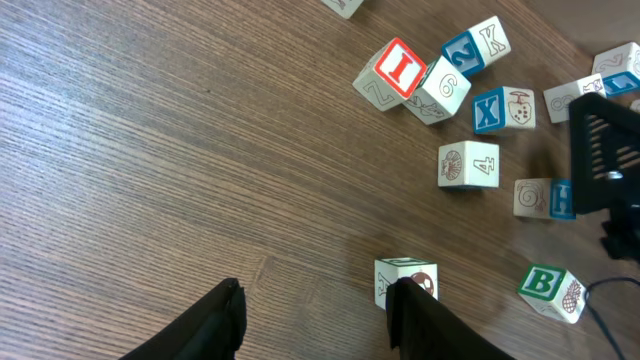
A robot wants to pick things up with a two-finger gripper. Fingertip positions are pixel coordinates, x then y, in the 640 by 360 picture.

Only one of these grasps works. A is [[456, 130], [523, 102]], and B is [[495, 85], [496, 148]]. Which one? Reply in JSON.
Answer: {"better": "B", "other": "blocked"}

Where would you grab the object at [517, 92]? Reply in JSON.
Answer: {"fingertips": [[488, 76], [498, 156]]}

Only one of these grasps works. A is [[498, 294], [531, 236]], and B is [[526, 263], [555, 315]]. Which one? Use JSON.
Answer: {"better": "B", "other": "misses"}

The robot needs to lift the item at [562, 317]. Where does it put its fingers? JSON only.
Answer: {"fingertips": [[524, 329], [556, 251]]}

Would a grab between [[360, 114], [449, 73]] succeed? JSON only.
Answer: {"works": true}

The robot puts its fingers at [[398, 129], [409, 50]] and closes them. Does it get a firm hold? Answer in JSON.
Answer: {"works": true}

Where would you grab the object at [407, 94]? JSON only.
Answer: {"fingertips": [[403, 121], [416, 51]]}

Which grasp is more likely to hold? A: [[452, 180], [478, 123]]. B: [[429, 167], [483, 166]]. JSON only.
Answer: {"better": "B", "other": "finger_hits_object"}

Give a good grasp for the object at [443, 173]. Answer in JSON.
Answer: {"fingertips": [[444, 198], [470, 138]]}

